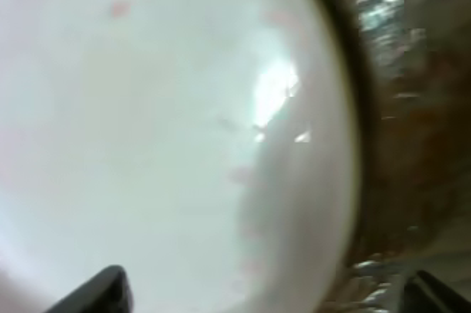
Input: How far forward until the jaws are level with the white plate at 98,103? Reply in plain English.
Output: Along where the gripper points, the separation between its tips and the white plate at 98,103 is 7.6 cm.
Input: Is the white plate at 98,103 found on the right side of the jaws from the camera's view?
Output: no
